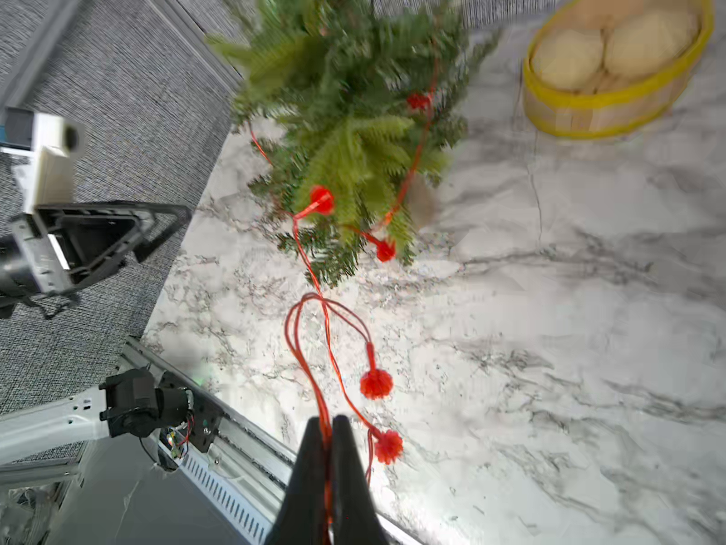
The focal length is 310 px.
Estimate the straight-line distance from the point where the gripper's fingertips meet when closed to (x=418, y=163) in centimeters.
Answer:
20.0

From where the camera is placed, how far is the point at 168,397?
52.2cm

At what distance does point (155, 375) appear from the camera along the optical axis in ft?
2.06

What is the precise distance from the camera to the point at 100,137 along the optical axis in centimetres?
62.7

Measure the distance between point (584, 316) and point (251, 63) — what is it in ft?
1.31

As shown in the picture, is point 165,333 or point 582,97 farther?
point 165,333

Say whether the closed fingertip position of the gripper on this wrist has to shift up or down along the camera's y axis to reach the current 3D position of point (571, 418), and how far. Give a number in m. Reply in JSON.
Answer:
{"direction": "down", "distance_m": 0.089}

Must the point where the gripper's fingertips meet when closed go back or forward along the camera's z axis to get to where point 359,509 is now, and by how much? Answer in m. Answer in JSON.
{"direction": "back", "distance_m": 0.033}

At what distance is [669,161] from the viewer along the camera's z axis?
0.38 metres

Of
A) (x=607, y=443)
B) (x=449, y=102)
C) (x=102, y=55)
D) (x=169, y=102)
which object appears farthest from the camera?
(x=169, y=102)

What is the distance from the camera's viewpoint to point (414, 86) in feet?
0.85

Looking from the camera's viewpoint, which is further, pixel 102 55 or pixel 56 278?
pixel 102 55

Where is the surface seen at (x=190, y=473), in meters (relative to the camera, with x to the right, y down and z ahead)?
(-0.304, 0.329, 0.509)

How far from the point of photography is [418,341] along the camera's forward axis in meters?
0.43

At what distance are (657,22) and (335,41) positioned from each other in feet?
1.23

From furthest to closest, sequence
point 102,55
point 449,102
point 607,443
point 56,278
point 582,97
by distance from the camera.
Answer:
1. point 102,55
2. point 582,97
3. point 607,443
4. point 449,102
5. point 56,278

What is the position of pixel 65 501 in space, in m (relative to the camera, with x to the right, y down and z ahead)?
(-0.671, 0.482, 0.620)

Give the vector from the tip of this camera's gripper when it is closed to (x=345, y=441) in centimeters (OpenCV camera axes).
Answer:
(0.6, -0.7, -1.4)

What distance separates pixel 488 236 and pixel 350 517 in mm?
420

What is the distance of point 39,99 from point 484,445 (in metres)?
0.94

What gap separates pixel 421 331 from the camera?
1.412 feet

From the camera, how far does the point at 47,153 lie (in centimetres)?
22.2

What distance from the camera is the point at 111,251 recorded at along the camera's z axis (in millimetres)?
230

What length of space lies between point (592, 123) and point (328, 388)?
0.47m

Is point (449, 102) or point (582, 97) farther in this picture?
point (582, 97)

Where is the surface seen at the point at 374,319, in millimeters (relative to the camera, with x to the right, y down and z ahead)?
(13, 65, 465)

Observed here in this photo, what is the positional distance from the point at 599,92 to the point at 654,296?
237mm
